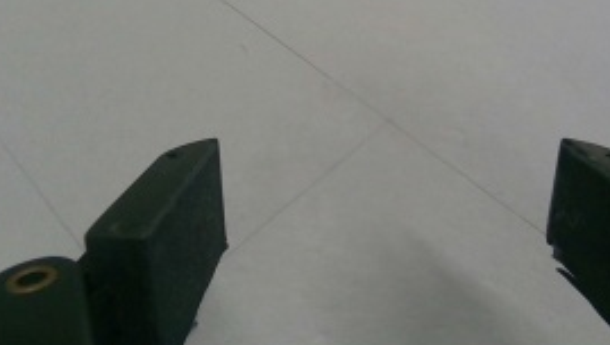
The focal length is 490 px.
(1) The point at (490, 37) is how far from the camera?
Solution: 18.1cm
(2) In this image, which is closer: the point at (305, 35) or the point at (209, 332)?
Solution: the point at (209, 332)
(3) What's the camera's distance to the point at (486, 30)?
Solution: 18.3cm
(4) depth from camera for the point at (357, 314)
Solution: 12.8cm
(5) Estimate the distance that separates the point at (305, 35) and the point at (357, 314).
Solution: 10.5cm
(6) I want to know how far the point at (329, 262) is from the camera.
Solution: 13.6cm
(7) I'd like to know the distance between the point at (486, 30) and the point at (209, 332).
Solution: 14.4cm
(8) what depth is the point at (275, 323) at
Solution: 12.8cm
